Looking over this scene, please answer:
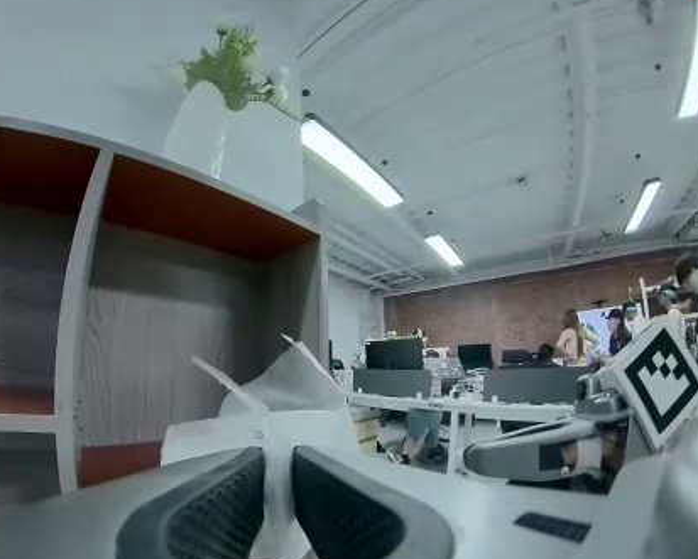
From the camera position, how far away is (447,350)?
10.537ft

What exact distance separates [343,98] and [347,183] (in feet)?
3.057

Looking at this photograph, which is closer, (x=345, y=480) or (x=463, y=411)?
(x=345, y=480)

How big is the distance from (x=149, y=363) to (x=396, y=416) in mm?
4211

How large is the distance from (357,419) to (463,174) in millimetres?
2694

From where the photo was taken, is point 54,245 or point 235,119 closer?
point 54,245

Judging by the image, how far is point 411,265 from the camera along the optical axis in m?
4.587

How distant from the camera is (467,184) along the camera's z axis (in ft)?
9.061

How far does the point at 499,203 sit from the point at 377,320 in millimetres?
3041

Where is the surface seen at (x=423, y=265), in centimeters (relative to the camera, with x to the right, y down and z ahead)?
(131.8, -25.1, 469.1)

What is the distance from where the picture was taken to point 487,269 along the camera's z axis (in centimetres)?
469.7

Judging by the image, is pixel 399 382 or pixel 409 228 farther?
pixel 409 228

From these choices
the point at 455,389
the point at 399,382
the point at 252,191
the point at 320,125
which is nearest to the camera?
the point at 252,191

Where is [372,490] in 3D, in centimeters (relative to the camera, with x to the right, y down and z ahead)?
(1.1, 6.1, 6.2)

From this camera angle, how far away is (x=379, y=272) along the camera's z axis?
15.508ft

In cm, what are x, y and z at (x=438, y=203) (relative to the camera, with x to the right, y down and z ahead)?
(106.2, -89.7, 308.9)

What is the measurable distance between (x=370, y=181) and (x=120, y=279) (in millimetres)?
1973

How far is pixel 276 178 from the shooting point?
0.478m

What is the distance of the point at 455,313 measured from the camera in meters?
4.783

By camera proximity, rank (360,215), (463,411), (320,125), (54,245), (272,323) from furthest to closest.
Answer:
(360,215) → (463,411) → (320,125) → (272,323) → (54,245)

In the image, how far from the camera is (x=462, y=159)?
2.401 metres

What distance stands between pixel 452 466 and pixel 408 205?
269.2 cm

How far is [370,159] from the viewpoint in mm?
2355
